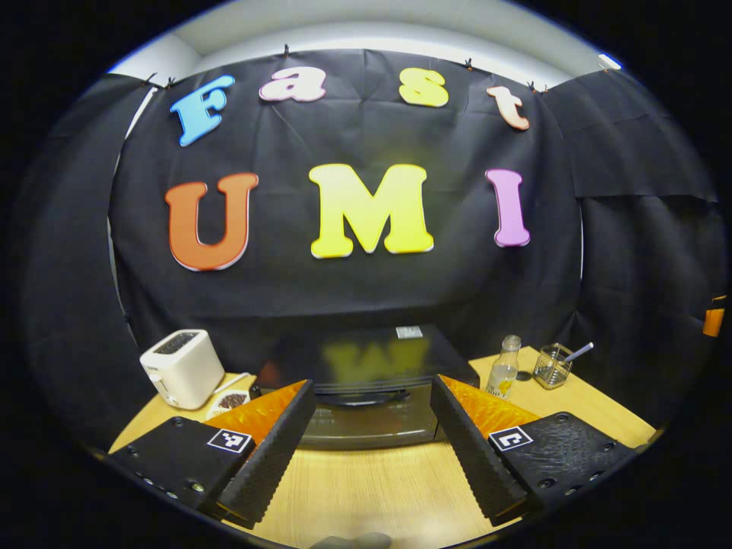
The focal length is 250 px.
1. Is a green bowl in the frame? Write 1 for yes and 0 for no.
0
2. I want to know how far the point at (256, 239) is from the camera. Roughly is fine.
About 59 cm.
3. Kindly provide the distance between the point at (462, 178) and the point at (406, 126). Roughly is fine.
About 25 cm.
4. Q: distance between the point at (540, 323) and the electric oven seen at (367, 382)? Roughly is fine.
About 78 cm.
